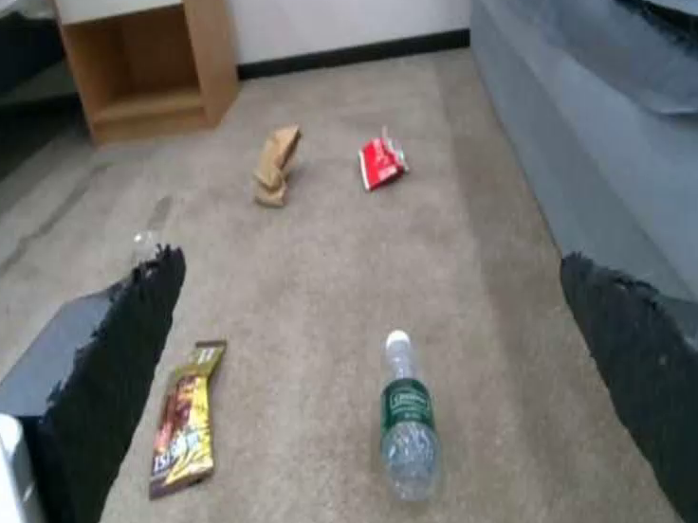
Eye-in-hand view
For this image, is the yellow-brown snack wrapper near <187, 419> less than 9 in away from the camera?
Nope.
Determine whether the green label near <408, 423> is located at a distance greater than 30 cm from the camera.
Yep.
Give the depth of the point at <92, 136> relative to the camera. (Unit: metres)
Around 1.448 m.
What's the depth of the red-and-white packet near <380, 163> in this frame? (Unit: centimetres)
The camera is 103.5 cm from the red-and-white packet near <380, 163>.
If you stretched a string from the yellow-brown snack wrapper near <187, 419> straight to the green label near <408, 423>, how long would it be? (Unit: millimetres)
Best guess: 289 mm.
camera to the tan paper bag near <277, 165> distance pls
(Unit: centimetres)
Somewhere near 99.7 cm.
